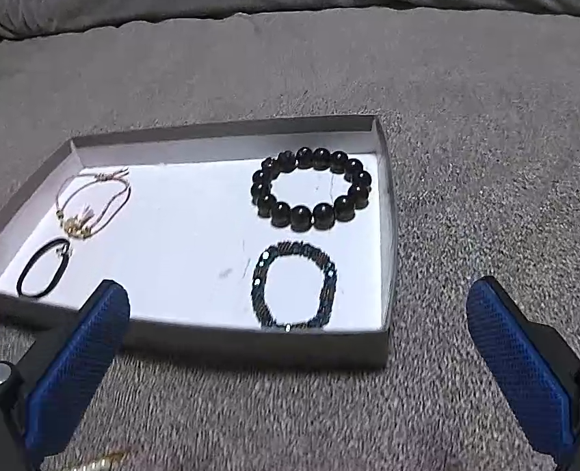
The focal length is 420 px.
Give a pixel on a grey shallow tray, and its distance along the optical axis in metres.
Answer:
(231, 340), 0.195 metres

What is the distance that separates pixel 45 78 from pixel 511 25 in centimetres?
76.5

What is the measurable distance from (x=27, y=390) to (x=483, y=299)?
107 mm

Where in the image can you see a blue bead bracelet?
[294,285]

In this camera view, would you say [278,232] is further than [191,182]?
No

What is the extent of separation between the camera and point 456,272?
0.236 metres

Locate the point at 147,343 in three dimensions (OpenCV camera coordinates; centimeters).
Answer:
(-7.6, 6.0, 21.4)

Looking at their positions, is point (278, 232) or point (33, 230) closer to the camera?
point (278, 232)

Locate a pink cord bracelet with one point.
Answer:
(94, 203)

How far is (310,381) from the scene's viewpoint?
0.657 feet

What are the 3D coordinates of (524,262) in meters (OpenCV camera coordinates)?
(0.142, 0.021, 0.230)

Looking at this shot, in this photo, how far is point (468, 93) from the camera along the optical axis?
0.383m

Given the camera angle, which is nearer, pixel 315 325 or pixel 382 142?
pixel 315 325

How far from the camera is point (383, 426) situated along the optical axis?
0.177 metres

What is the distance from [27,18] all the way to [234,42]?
2.155 feet

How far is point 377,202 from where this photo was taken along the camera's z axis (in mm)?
286

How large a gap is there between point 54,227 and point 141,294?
0.422 ft

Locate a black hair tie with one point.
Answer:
[44, 268]

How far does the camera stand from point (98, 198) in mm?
341

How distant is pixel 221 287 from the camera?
25.5cm

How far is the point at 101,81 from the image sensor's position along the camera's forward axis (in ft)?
1.770

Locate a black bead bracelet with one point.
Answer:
(311, 189)
